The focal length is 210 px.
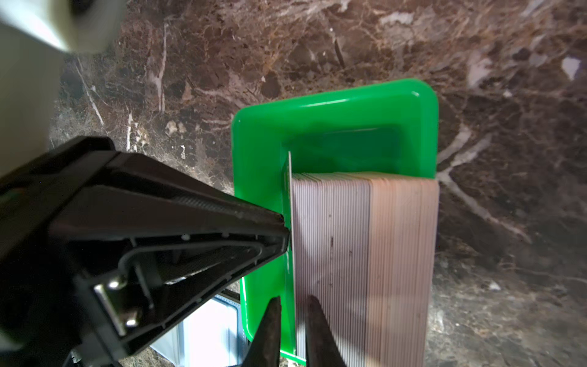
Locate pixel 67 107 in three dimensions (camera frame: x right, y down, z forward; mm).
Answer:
(-304, -106, 279)

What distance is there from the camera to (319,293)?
0.305ft

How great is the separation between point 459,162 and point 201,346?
0.256 m

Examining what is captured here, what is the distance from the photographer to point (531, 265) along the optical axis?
0.097 metres

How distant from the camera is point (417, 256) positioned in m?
0.075

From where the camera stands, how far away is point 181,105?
185 millimetres

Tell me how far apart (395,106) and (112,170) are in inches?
4.61

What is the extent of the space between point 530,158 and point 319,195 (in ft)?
0.322

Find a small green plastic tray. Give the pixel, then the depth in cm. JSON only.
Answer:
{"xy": [334, 107], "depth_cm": 9.3}

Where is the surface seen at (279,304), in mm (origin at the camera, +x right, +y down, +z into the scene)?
(-5, 44, 85)

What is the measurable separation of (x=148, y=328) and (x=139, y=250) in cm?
3.8

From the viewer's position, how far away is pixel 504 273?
0.102 meters

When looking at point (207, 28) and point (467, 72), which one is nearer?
point (467, 72)

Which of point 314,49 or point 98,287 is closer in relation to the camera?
point 98,287

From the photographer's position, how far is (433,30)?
0.336 feet

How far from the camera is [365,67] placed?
0.118m

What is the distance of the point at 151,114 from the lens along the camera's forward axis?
0.204 m

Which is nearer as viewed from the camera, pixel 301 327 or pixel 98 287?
pixel 98 287
